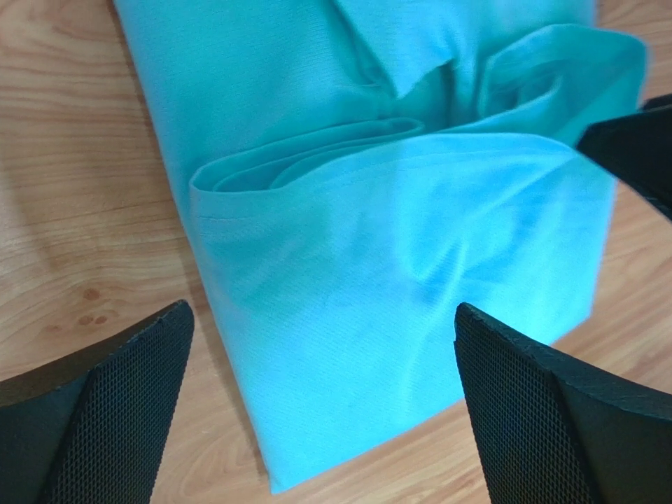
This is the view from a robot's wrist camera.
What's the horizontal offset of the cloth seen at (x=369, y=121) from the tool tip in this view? right by 1.9 centimeters
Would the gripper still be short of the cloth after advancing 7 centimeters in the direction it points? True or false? true
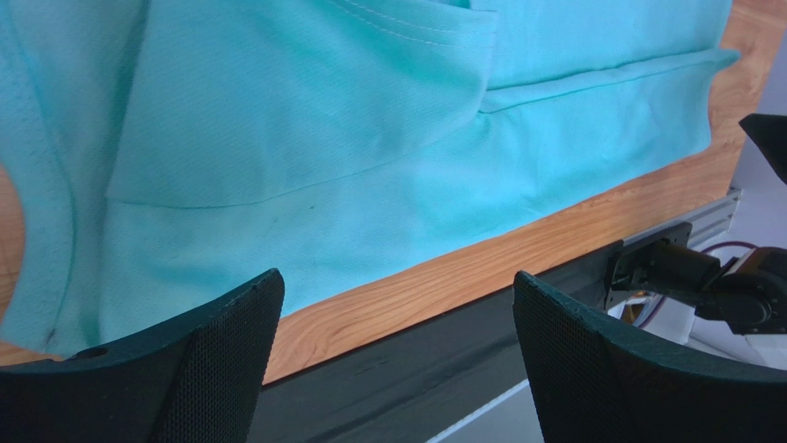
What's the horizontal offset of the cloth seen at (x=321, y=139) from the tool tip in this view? left by 3.8 centimeters
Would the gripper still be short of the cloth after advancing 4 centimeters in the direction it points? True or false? true
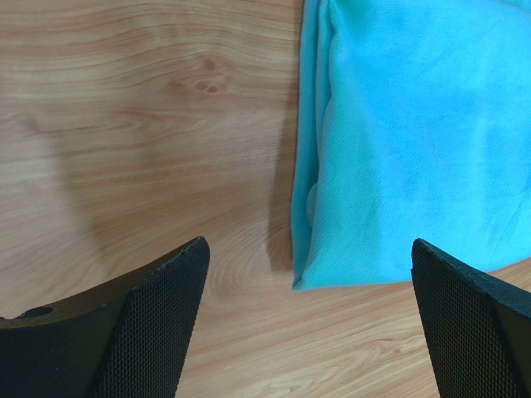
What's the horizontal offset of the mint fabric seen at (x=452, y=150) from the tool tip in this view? right by 8.5 centimeters
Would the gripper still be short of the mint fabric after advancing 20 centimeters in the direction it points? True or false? false
